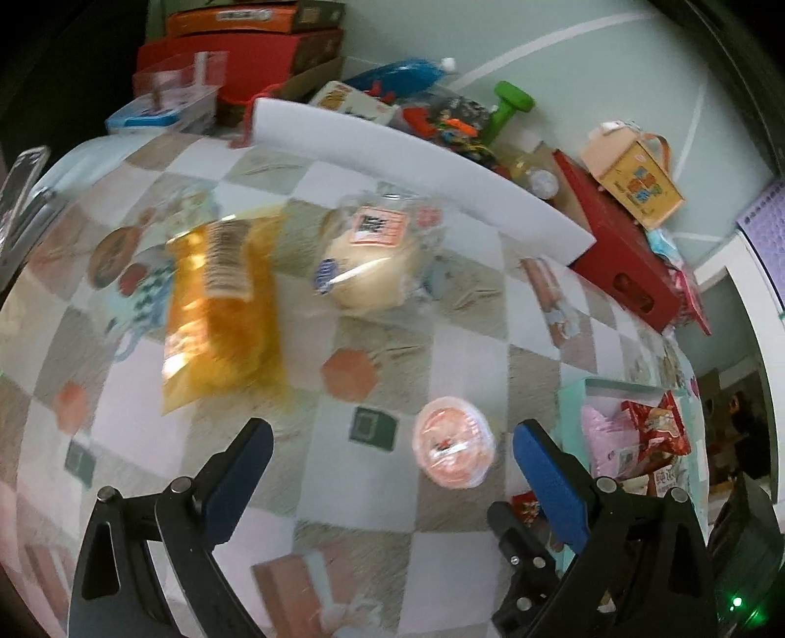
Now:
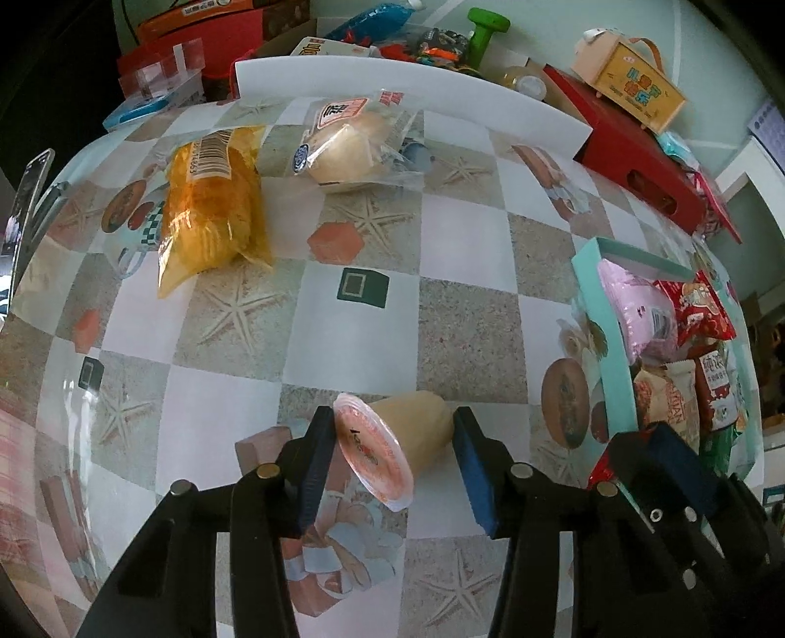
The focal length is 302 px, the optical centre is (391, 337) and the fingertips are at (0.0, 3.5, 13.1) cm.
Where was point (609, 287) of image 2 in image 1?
[587, 431]
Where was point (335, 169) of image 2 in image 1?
[362, 299]
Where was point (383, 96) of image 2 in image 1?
[421, 215]
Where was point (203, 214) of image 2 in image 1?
[223, 350]
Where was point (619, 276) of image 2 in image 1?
[598, 421]
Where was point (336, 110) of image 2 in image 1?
[372, 226]
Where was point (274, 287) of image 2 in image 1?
[285, 420]
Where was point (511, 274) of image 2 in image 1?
[503, 413]
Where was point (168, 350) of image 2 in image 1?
[172, 467]
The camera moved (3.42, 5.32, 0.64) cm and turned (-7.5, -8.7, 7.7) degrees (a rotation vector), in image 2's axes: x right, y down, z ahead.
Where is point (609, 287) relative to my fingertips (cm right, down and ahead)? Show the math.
Match in image 1: (587, 431)
Lens distortion: too large to triangulate
Depth ≈ 14.5 cm
Right of the camera ≈ 13.1 cm
Down from the camera ≈ -3.0 cm
Offset = (right, down, depth) − fingertips = (13.1, -3.0, 14.5) − (0.0, 3.5, 13.1) = (13.1, -6.5, 1.4) cm
Is that point where the fingertips would close? no
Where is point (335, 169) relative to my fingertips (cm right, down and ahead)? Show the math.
Match in image 1: (362, 299)
Lens distortion: too large to triangulate
Depth ≈ 14.2 cm
Right of the camera ≈ -3.0 cm
Down from the camera ≈ -9.0 cm
Offset = (right, down, depth) − fingertips = (-3.0, -9.0, 14.2) − (0.0, 3.5, 13.1) = (-3.0, -12.5, 1.1) cm
Is that point where the fingertips would close? no
